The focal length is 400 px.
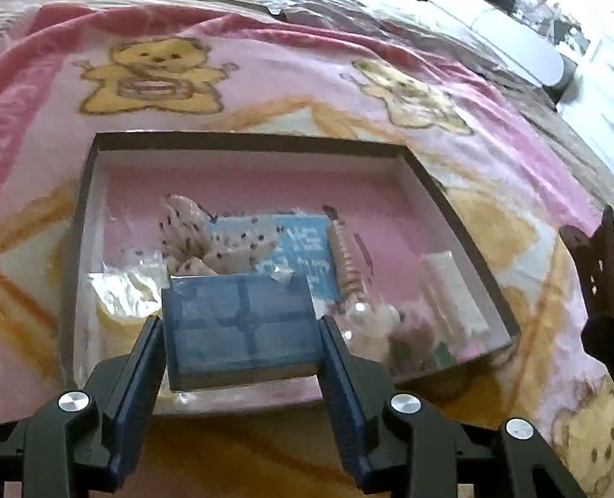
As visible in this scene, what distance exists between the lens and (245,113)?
0.42 meters

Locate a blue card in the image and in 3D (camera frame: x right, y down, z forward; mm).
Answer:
(307, 240), at (0, -6, 310)

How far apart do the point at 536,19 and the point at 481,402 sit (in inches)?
85.39

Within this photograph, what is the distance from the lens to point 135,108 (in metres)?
0.37

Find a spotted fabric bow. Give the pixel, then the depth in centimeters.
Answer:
(197,234), 24.6 centimeters

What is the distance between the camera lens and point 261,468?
19.3 centimetres

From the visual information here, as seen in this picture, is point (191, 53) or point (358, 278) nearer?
point (358, 278)

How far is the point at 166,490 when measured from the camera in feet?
0.56

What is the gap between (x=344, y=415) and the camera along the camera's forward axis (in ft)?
0.29

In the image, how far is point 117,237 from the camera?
0.871 feet

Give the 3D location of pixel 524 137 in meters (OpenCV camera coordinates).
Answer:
(0.404, -0.192, 0.628)

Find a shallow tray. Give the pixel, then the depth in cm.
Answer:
(396,224), 36.2 cm

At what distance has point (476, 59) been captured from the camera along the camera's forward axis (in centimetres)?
86.4

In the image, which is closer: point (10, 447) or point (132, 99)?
point (10, 447)

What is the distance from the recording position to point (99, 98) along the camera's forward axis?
1.212 feet

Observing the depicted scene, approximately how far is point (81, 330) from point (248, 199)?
0.574ft

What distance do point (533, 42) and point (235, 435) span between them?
1.98m

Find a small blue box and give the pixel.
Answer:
[242, 328]

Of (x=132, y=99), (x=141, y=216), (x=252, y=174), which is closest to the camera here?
(x=141, y=216)

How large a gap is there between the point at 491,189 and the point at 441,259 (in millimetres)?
238

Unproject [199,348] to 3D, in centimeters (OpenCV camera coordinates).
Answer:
(-2.7, 2.6, 9.8)

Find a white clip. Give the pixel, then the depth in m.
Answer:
[449, 292], 0.274 m
